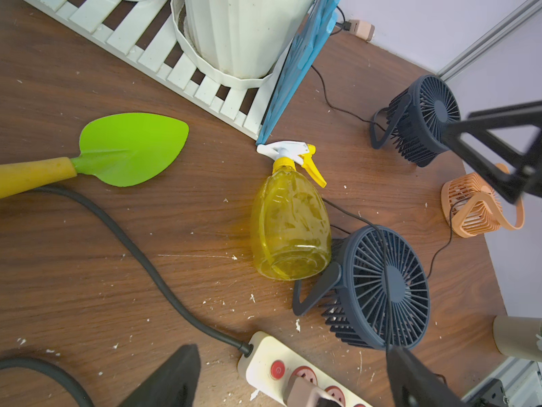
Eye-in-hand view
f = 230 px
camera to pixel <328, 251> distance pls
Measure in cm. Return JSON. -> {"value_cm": 22.3}
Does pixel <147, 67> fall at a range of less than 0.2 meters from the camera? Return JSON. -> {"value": false}
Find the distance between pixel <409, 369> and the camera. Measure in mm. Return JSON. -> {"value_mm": 69}
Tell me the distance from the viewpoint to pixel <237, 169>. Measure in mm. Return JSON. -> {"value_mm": 310}
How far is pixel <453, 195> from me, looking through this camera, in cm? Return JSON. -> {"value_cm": 45.8}
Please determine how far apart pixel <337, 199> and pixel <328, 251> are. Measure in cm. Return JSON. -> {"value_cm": 15.9}
